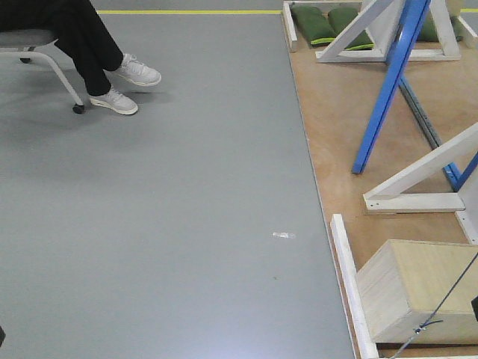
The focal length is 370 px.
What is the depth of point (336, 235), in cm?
140.7
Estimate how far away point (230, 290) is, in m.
1.332
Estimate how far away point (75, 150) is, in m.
1.843
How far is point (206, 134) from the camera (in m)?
1.881
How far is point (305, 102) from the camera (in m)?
2.007
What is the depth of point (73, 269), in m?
1.409
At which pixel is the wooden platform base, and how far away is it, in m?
(446, 92), 2.052 m
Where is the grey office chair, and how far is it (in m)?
(31, 39), 1.682 m
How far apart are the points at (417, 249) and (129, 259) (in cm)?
101.6
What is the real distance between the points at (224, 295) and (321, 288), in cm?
35.6
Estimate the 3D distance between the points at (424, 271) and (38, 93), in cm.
209.6
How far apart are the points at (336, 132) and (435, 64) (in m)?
0.903
